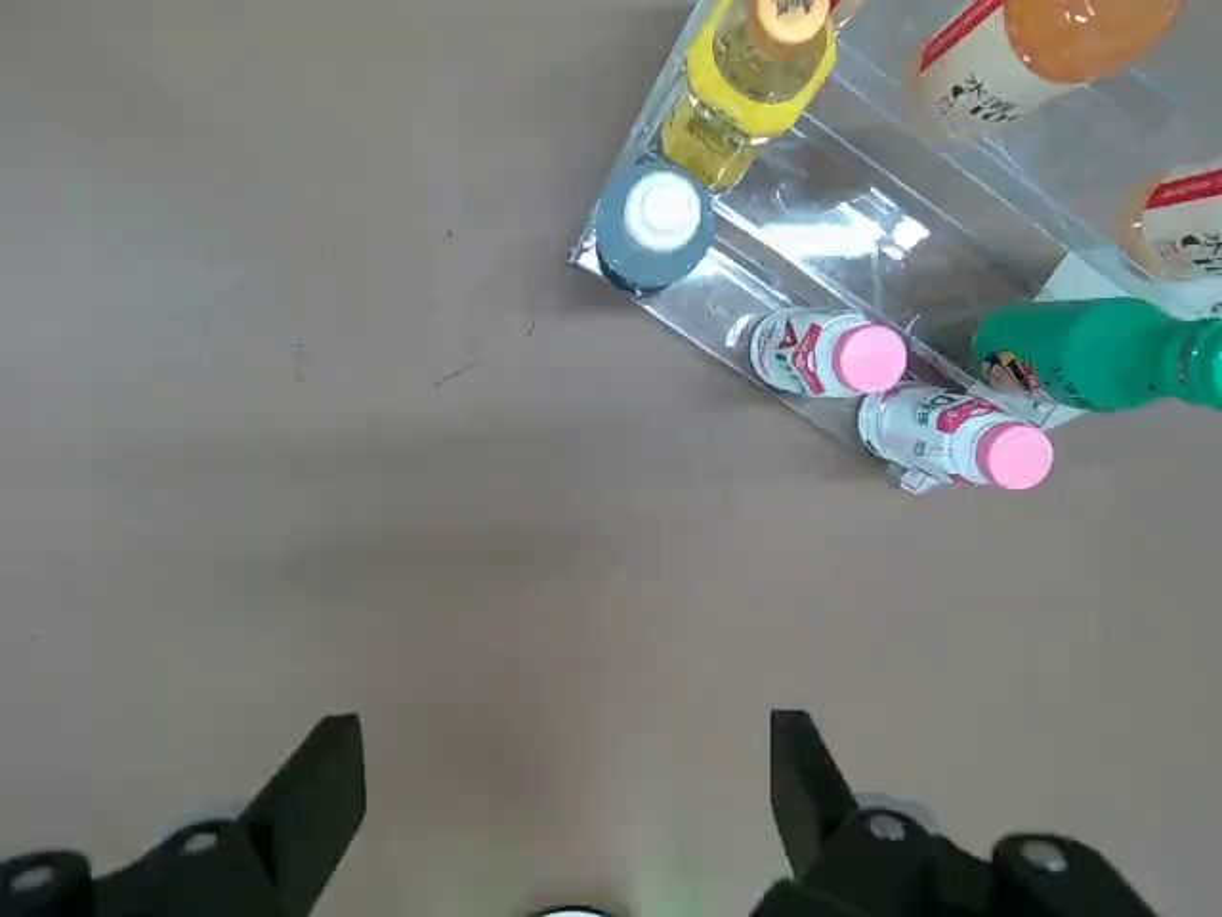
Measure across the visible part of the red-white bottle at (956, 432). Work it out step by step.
Physical size ~ 5.7 cm
Edges: (942, 477), (969, 396)
Apparent size = sqrt((969 - 942)**2 + (477 - 396)**2) = 85 px
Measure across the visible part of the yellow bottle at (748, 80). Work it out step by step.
Physical size ~ 5.8 cm
Edges: (695, 42), (799, 117)
Apparent size = sqrt((799 - 695)**2 + (117 - 42)**2) = 128 px
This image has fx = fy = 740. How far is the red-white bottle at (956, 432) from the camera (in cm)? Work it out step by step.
Distance = focal length * physical size / apparent size = 740 * 5.7 / 85 = 49.6 cm
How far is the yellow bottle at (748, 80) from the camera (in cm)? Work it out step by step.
Distance = focal length * physical size / apparent size = 740 * 5.8 / 128 = 33.5 cm
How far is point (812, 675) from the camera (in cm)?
67.3
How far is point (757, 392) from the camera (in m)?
0.625
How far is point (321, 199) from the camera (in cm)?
58.8
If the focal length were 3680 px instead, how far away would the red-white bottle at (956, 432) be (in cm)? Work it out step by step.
Distance = focal length * physical size / apparent size = 3680 * 5.7 / 85 = 246.8 cm
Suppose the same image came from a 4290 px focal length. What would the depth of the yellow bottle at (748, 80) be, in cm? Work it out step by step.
Distance = focal length * physical size / apparent size = 4290 * 5.8 / 128 = 194.4 cm
